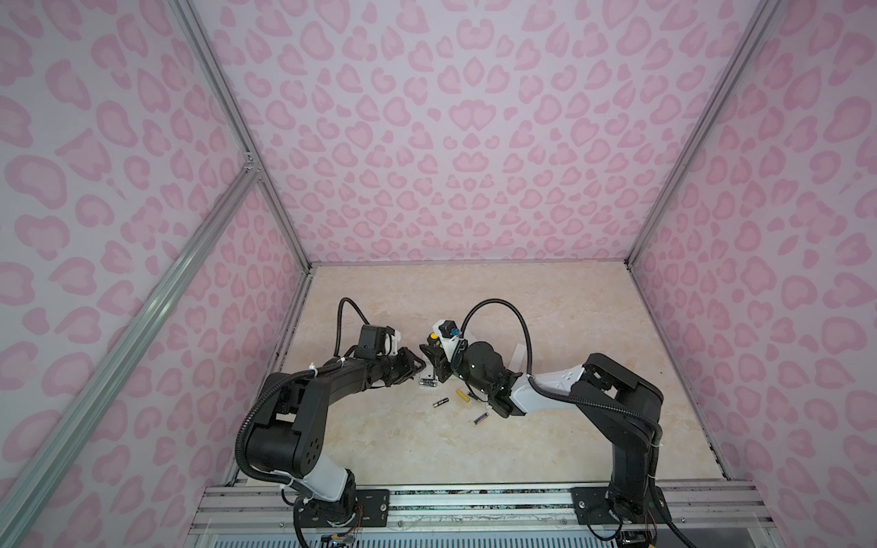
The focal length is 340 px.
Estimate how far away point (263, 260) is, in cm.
101.9
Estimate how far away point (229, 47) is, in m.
0.76
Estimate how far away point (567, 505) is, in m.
0.76
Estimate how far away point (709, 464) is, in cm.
81.4
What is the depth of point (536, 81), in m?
0.83
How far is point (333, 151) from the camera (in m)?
0.94
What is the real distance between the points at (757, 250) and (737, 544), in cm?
63.9
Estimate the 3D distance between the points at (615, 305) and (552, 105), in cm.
64.3
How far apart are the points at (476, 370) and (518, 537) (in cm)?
36.7
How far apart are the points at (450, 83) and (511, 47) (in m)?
0.16
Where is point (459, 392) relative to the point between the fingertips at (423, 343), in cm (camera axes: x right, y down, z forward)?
9.1, 14.2, 6.1
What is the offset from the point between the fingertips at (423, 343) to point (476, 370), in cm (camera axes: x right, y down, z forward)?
12.0, 3.0, -16.0
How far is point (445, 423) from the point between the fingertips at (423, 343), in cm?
21.3
